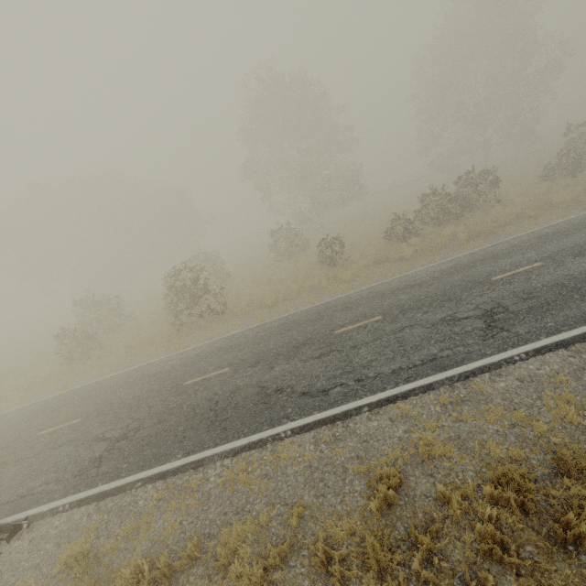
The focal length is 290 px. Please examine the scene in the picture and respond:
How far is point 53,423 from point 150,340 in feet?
21.0

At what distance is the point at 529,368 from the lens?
259 inches

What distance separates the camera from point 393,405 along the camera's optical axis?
272 inches

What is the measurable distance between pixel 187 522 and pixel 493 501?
5584 millimetres

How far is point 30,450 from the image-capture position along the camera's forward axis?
10047mm

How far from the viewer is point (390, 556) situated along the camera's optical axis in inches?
157

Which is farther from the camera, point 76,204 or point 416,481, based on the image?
point 76,204

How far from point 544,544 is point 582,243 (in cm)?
1109

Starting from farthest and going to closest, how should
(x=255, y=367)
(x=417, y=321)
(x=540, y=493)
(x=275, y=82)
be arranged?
(x=275, y=82) > (x=255, y=367) > (x=417, y=321) > (x=540, y=493)

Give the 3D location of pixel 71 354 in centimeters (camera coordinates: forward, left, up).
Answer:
(1838, 1387, -388)

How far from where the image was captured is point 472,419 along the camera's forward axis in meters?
5.91

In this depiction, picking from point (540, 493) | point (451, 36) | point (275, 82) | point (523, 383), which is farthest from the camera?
point (451, 36)

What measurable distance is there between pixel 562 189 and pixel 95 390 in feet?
88.3

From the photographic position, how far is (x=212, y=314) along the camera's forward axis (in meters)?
17.1

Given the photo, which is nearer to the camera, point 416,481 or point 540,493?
point 540,493

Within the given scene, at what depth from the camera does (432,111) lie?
32.3 m

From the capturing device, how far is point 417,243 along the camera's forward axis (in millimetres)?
17312

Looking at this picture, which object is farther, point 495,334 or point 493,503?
point 495,334
